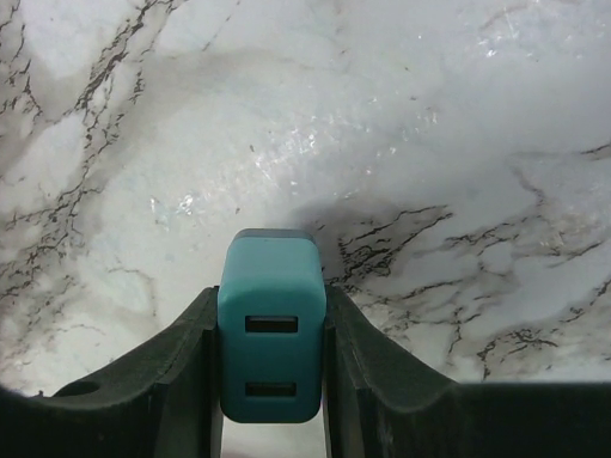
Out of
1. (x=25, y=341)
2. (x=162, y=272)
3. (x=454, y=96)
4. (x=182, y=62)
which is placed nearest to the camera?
(x=454, y=96)

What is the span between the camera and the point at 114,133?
18.4 centimetres

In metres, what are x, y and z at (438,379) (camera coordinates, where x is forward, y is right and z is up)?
(0.077, 0.022, -0.025)

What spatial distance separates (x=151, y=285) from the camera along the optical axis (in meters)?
0.20

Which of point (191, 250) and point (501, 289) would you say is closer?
point (501, 289)

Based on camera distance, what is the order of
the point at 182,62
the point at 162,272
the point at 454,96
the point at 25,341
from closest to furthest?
the point at 454,96 < the point at 182,62 < the point at 162,272 < the point at 25,341

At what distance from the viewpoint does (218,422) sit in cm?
12.1

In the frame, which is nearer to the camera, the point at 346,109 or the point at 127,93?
the point at 346,109

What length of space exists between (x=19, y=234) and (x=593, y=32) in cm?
23.6

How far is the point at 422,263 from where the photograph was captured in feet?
0.51

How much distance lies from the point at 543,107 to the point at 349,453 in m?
0.11

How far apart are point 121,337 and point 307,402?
0.423ft

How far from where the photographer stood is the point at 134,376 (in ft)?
0.26

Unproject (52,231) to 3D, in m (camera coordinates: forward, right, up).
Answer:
(0.209, -0.115, -0.001)

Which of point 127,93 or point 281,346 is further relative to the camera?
point 127,93

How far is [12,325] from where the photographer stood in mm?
236

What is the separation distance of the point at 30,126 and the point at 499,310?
0.651ft

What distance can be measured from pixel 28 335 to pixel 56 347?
19mm

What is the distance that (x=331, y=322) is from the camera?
0.11 m

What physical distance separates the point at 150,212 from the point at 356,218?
0.279ft

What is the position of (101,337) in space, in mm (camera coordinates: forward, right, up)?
(216, -96, -51)

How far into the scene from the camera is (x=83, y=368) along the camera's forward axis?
22.6cm

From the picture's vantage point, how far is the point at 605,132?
0.13 meters
